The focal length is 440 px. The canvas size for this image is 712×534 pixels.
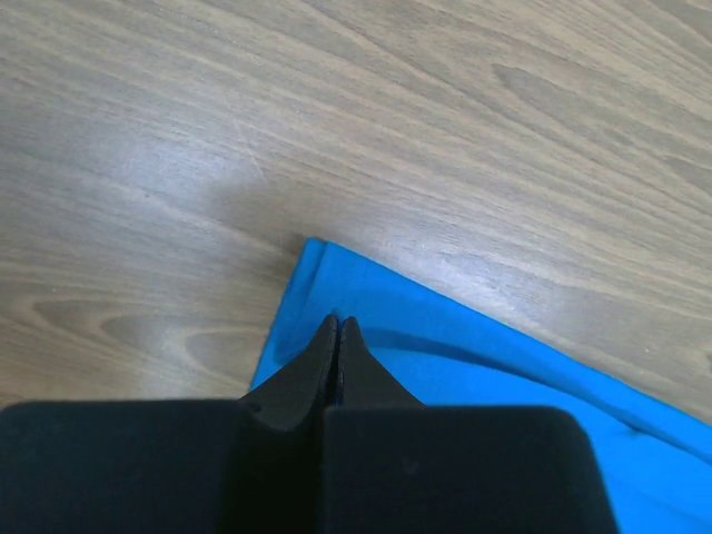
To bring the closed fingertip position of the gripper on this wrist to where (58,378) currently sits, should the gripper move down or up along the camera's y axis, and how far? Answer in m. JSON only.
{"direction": "down", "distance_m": 0.028}

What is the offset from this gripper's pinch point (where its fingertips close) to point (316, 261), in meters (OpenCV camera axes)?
(-0.013, -0.024, 0.053)

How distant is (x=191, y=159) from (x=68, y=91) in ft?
0.174

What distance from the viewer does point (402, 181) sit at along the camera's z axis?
0.682ft

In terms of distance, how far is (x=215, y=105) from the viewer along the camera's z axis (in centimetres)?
18.6

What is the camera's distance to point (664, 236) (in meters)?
0.244

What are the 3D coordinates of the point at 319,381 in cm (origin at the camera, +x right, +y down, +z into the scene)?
(-0.8, 2.2, 9.0)

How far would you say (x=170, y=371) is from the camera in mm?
198

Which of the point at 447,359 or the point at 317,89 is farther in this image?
the point at 447,359

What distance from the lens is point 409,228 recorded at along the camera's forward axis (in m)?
0.212

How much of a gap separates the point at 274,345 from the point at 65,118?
0.129 m

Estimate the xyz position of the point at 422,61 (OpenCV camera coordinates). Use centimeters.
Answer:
(2.9, -9.8, 20.2)

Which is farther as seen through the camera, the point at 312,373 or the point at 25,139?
the point at 25,139

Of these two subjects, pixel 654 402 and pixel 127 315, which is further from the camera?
pixel 654 402

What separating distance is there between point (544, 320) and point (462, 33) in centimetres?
15.2

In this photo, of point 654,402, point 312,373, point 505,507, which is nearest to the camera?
point 505,507

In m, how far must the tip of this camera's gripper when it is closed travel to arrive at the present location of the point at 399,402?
0.073

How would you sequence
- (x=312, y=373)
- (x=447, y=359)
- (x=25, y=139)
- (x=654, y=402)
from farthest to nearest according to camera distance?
1. (x=654, y=402)
2. (x=447, y=359)
3. (x=25, y=139)
4. (x=312, y=373)

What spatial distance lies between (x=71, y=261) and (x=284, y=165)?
0.099 meters

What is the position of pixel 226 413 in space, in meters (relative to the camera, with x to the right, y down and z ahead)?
(-0.011, 0.012, 0.036)

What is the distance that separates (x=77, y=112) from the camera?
175mm

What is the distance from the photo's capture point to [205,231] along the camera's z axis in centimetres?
19.2

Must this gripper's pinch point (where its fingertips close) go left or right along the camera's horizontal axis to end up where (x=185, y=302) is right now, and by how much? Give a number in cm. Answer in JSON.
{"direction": "left", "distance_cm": 7.2}

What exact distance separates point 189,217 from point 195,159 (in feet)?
0.082

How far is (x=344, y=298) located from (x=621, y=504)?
0.705 feet

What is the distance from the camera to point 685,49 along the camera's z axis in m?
0.230

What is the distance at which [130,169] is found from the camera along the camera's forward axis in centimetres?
18.3
